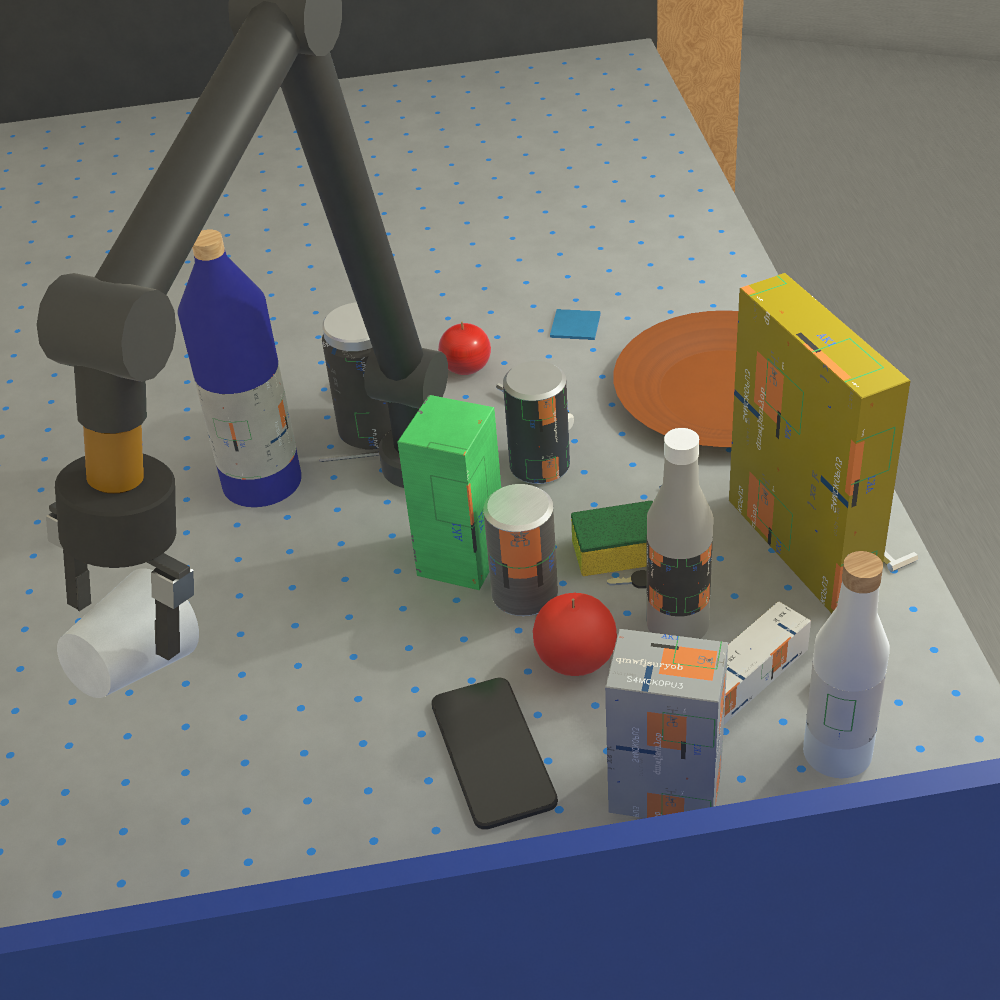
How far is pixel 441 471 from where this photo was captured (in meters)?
1.393

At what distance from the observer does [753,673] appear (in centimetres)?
133.4

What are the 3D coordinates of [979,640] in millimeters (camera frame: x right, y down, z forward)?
(753, 221, 2330)

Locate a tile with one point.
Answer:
(575, 324)

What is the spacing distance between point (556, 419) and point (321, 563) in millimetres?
285

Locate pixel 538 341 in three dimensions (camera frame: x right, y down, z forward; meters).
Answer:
(0.047, -0.192, 1.794)

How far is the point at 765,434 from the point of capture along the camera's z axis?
1.432m

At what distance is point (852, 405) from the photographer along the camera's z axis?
1.267m

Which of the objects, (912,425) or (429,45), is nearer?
(429,45)

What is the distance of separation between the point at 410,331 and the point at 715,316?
458 millimetres

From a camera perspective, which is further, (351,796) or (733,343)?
(733,343)

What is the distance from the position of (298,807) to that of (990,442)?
5.829 ft

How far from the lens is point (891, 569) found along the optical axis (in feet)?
4.810

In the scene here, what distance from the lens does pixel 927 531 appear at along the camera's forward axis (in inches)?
99.16

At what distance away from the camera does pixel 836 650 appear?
119.6 cm

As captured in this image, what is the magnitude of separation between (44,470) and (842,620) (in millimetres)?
935

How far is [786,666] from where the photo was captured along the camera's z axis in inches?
54.36

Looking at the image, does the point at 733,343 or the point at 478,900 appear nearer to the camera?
the point at 478,900
